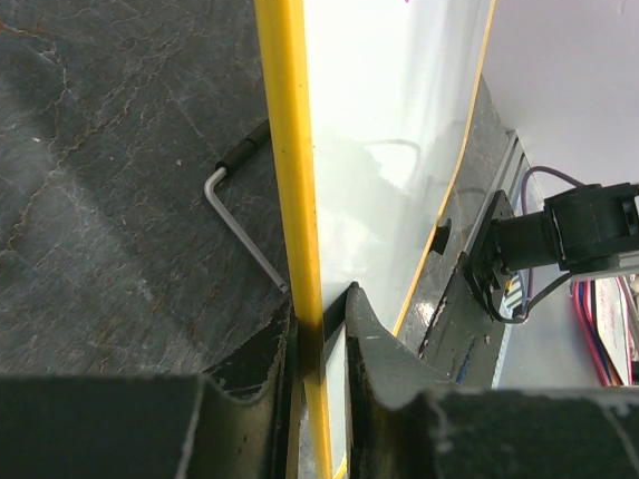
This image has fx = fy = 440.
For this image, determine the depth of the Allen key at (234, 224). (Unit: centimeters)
Roughly 24.2 centimeters
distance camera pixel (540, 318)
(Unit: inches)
Roughly 24.1 inches
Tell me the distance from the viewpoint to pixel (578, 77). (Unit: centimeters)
Roughly 65.4 centimeters
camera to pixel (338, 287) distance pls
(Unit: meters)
Roughly 0.130 meters
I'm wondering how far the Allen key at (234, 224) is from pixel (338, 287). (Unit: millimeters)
Roughly 126 millimeters
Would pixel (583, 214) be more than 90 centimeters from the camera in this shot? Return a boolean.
False
